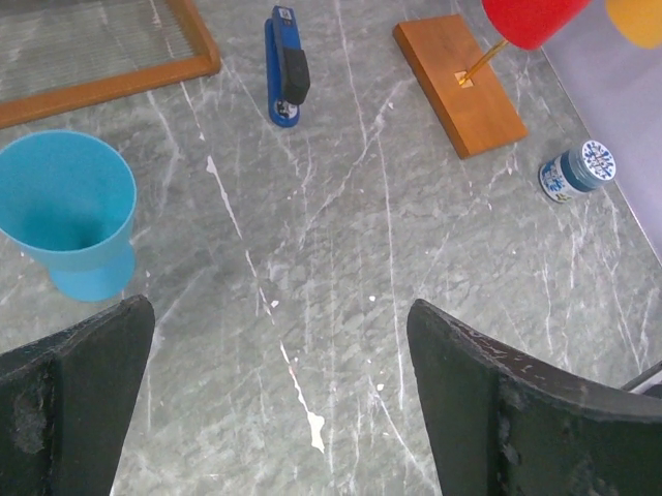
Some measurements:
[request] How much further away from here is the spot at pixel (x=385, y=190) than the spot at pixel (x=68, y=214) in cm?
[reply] Roughly 22.3 cm.
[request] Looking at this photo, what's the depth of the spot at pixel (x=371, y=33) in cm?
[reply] Roughly 63.0 cm.
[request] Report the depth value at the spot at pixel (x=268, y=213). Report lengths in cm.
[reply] Roughly 48.7 cm.
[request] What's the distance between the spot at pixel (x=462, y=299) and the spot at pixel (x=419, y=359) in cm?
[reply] Roughly 43.4 cm.
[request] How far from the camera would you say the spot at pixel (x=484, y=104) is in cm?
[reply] Roughly 63.9 cm.
